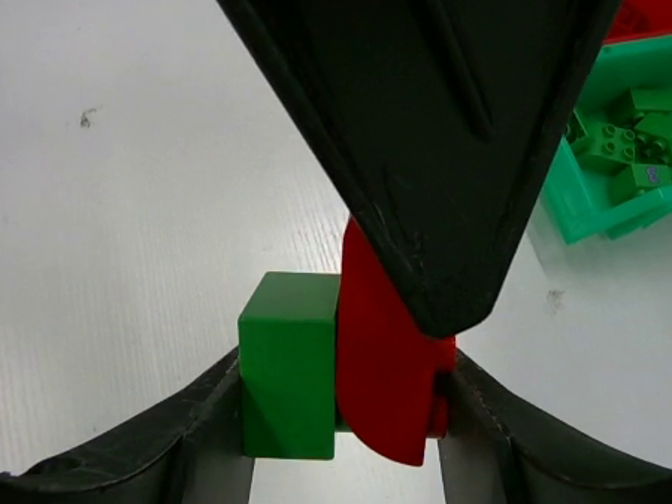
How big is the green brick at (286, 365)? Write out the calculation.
Physical size ≈ 4.2 cm
Edge pixels: (284, 458), (289, 273)
Size in the image = sqrt((289 - 284)^2 + (458 - 273)^2) = 185 px
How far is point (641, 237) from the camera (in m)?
0.456
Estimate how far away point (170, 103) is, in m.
0.428
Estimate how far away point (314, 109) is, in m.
0.084
